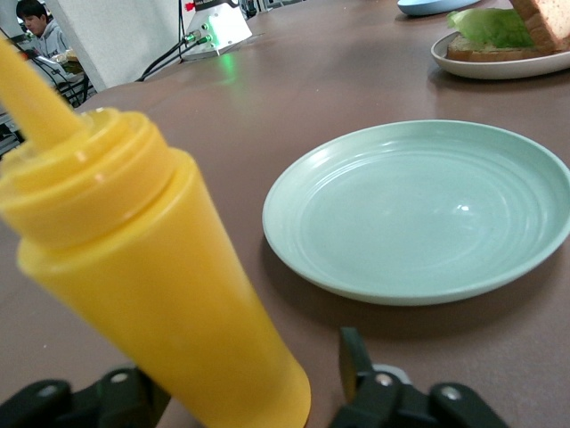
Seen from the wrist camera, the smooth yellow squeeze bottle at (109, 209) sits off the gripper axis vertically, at 7.2 centimeters up.
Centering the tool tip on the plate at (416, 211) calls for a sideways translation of 10.3 centimeters to the right.
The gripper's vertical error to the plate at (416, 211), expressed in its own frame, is 5.3 centimeters up.
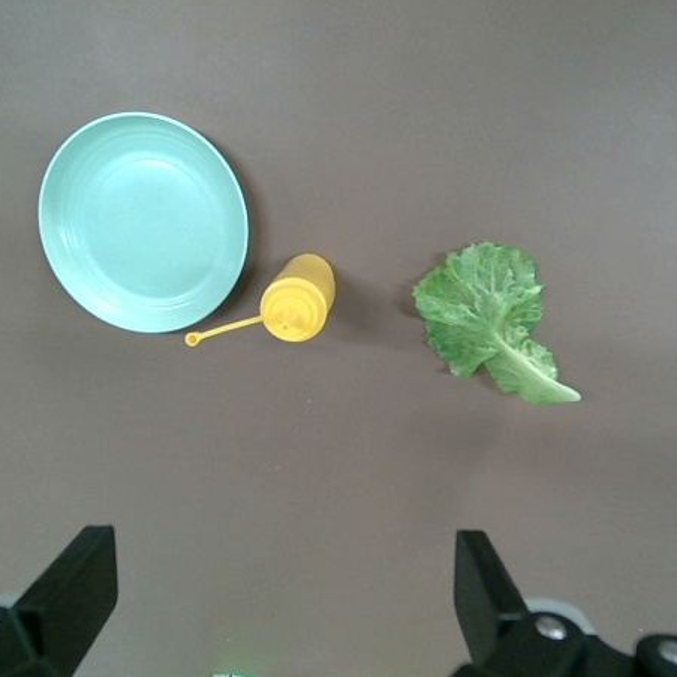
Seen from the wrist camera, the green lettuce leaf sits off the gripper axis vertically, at 4.1 centimeters up.
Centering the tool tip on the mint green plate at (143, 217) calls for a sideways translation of 16.0 centimeters to the left.
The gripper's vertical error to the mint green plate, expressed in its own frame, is 12.2 centimeters up.
